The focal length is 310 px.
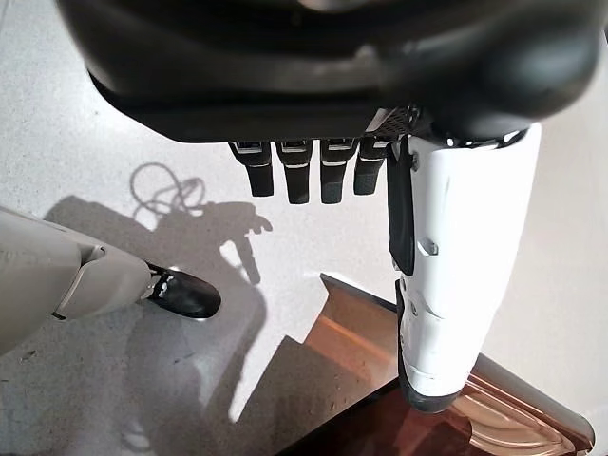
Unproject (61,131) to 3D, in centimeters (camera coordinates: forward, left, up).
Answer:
(47.0, 38.2, 14.0)

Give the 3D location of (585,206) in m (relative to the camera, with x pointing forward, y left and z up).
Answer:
(0.970, -0.859, 0.054)

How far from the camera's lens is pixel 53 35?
0.476 m

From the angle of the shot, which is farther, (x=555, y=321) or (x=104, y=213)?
(x=555, y=321)

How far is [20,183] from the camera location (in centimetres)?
44.7

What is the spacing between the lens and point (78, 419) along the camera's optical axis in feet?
1.457

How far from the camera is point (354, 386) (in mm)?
601

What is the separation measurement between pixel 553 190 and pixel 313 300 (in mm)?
824

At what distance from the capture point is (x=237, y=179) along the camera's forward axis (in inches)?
21.90

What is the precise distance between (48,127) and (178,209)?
0.710 feet

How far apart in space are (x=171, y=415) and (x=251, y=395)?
125mm

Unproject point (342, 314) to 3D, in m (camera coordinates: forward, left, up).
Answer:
(0.606, -0.059, -0.179)

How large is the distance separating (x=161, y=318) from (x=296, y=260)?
0.803 feet

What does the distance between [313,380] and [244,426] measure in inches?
5.36

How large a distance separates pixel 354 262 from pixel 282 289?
15.7cm

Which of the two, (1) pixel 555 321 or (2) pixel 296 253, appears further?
(1) pixel 555 321

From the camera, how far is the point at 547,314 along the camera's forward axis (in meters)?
0.862

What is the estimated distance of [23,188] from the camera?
44.7 centimetres

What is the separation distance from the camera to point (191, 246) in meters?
0.522

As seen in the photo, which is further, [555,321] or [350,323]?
[555,321]

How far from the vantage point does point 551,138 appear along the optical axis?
3.080 feet
